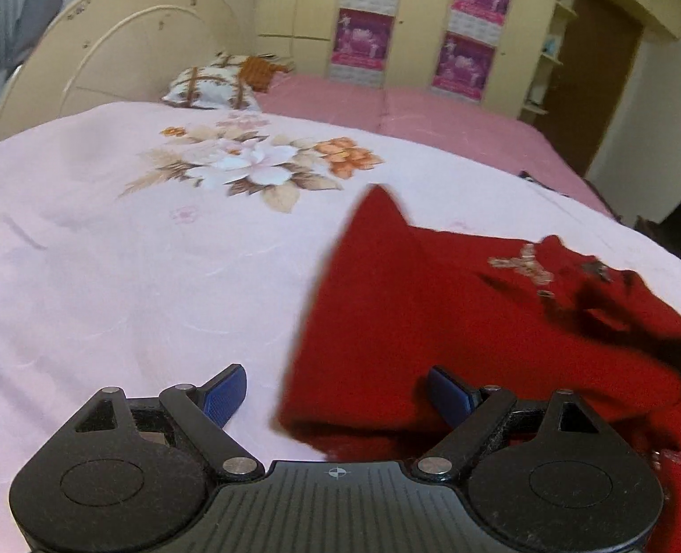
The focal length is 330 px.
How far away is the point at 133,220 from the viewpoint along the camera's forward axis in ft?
0.71

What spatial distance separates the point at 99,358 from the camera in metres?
0.14

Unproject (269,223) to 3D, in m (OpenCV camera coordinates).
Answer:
(-0.051, -0.039, 0.236)

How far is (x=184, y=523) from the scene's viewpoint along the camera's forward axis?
0.04 meters

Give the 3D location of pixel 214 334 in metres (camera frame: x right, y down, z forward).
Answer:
(-0.067, 0.030, 0.165)

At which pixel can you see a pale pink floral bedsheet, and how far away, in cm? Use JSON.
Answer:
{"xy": [138, 272], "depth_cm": 18.3}

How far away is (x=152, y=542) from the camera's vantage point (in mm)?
33

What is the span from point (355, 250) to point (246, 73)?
161.4 cm

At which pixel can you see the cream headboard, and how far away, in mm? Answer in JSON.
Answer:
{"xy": [115, 63], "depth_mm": 798}

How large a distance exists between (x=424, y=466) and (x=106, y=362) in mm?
160

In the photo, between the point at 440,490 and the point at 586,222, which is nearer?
the point at 440,490

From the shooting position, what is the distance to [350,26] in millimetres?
1835

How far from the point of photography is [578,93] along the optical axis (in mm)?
2088

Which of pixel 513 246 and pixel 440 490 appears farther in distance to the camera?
pixel 513 246

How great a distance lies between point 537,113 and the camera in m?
2.31

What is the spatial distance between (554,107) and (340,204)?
315.4 cm

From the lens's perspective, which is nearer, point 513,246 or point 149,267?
point 149,267

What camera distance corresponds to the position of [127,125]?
1.089 ft

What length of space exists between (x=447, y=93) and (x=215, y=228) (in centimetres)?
244.7

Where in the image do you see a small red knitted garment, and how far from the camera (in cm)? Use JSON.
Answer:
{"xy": [449, 321], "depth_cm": 17.9}

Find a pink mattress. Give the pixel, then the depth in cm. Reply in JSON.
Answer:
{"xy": [404, 116], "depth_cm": 120.1}

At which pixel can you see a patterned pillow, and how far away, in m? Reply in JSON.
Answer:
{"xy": [213, 85], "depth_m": 1.003}

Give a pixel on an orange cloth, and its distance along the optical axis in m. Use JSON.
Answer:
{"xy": [260, 72], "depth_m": 1.456}
